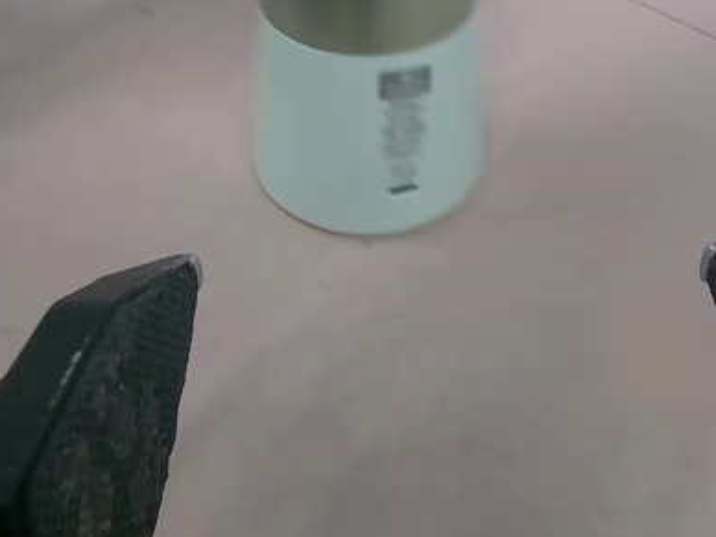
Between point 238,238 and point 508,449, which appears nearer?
point 508,449

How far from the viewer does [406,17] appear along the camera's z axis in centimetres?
18.5

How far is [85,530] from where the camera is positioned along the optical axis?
0.217ft

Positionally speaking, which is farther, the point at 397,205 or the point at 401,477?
the point at 397,205

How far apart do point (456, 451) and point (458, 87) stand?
10.2cm

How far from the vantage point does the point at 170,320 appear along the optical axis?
0.297ft

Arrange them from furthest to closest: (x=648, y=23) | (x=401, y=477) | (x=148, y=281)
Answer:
(x=648, y=23), (x=401, y=477), (x=148, y=281)

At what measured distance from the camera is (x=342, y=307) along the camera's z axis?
21.8 centimetres

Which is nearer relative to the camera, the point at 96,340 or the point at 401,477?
the point at 96,340

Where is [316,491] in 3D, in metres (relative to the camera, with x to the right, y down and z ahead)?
(-0.010, 0.054, 0.183)

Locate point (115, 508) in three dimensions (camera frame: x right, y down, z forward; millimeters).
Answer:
(-23, 23, 72)

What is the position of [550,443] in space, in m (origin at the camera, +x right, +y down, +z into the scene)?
(0.049, 0.044, 0.183)

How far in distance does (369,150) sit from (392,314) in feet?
0.160

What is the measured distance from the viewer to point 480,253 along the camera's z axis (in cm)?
22.7

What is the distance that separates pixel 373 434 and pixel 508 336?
48 millimetres

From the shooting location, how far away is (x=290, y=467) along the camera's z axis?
0.614 feet

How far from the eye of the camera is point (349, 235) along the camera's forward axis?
235 millimetres

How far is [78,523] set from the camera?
6.5 cm

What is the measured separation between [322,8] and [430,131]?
49 millimetres

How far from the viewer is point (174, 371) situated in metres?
0.089

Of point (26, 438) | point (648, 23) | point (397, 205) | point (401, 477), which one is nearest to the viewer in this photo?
point (26, 438)

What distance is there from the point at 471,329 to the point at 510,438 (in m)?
0.035
